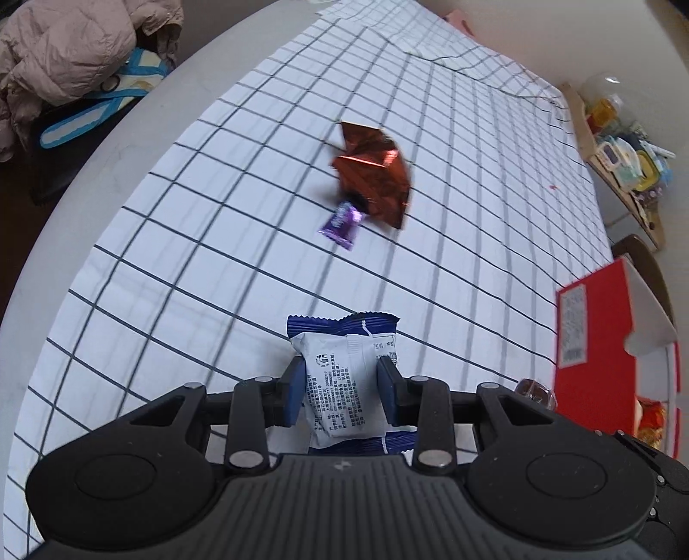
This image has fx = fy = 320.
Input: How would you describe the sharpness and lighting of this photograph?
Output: The image is somewhat soft, with fairly even indoor lighting.
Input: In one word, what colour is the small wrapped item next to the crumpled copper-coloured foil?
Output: Purple
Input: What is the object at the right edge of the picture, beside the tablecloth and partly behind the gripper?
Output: An open cardboard box
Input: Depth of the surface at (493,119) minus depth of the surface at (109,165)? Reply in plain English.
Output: The depth of the surface at (493,119) minus the depth of the surface at (109,165) comes out to 10.7 inches.
